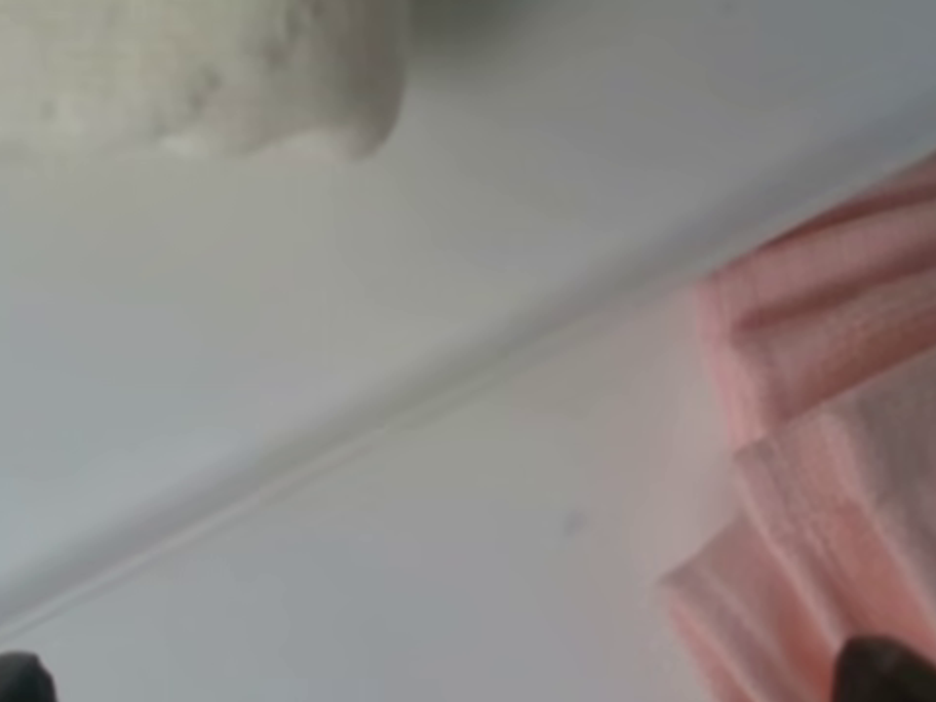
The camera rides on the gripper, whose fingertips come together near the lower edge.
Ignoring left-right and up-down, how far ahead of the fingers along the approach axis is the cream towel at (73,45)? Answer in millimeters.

roughly 18 mm

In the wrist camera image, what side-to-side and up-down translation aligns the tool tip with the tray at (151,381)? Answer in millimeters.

left: 44 mm / up: 1 mm

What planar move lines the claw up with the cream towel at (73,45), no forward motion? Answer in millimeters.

left: 34 mm / up: 63 mm

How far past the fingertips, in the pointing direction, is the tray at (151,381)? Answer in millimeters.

roughly 84 mm

